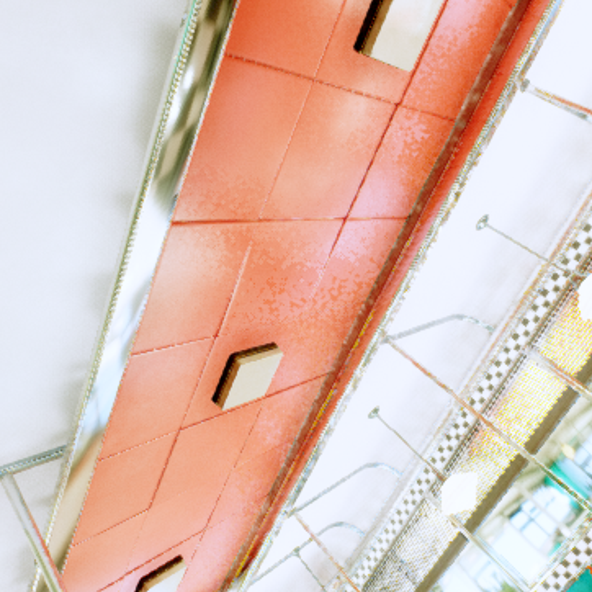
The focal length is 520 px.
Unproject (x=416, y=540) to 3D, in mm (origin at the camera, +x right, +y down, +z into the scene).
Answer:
(1331, 2660, 6031)

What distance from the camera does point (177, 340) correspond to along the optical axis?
2502 millimetres

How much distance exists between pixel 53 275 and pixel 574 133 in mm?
4076

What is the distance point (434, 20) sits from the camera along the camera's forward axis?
2205mm

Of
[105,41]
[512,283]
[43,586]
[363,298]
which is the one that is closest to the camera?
[105,41]

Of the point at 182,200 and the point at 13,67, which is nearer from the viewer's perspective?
the point at 13,67

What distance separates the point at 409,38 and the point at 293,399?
253 cm

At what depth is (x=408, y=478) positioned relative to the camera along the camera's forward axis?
580cm

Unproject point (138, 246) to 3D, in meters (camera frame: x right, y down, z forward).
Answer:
(-0.52, -0.17, 1.71)

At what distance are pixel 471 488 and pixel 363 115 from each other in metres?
3.21

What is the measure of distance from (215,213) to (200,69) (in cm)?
77

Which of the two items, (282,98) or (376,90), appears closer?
(282,98)

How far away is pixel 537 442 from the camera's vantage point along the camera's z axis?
491 centimetres

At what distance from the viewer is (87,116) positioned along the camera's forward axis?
1.43 meters

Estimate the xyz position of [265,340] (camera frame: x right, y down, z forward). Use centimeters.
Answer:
(-17, 25, 306)

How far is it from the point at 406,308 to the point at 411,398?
1.78 metres

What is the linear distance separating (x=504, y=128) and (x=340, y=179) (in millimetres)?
1391

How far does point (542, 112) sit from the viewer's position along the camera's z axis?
11.6 feet

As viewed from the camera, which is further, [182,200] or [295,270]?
[295,270]

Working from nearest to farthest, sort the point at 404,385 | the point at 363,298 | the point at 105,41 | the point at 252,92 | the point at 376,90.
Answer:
the point at 105,41 < the point at 252,92 < the point at 376,90 < the point at 363,298 < the point at 404,385

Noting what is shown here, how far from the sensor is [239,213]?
227 centimetres

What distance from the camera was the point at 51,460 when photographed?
7.18 ft

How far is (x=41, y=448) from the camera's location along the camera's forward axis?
2.15 metres
